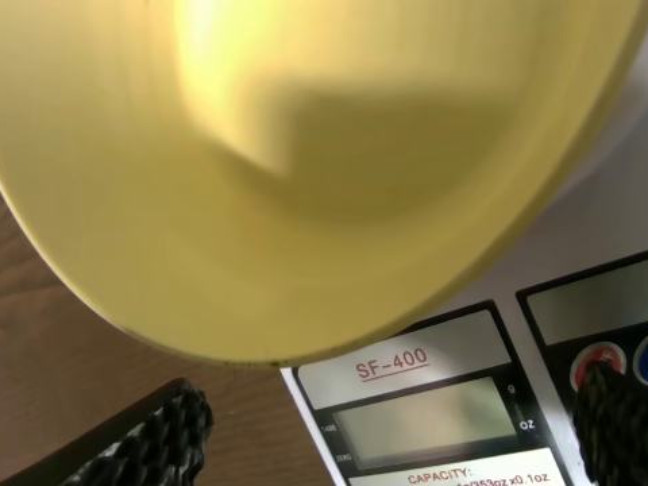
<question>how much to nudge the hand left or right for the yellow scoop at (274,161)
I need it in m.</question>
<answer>0.028 left</answer>
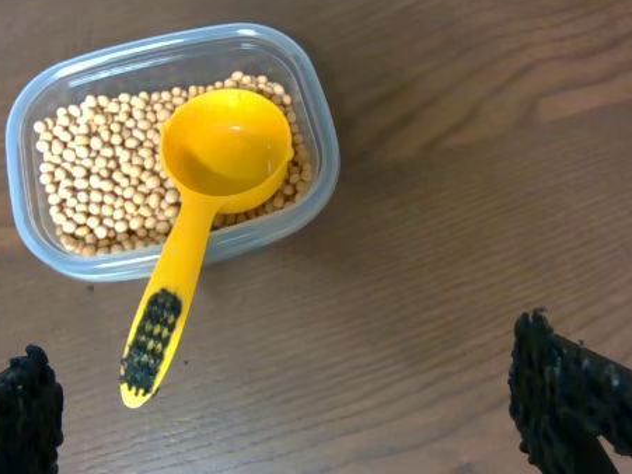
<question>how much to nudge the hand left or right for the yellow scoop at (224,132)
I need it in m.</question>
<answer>0.025 left</answer>
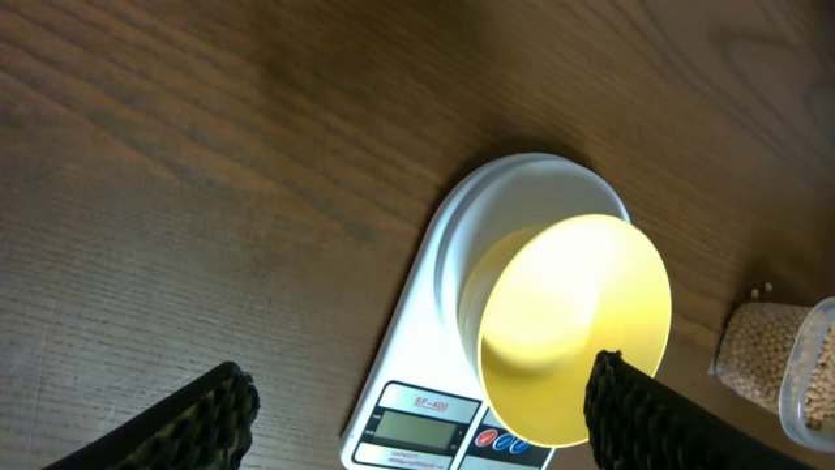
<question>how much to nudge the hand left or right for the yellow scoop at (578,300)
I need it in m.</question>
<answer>0.097 right</answer>
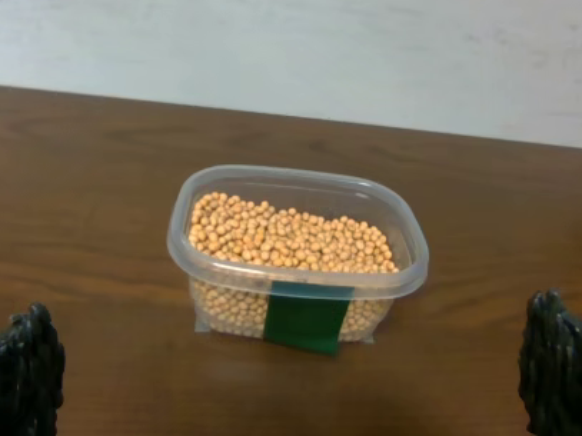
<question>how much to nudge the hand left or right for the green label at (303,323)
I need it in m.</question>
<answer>0.012 right</answer>
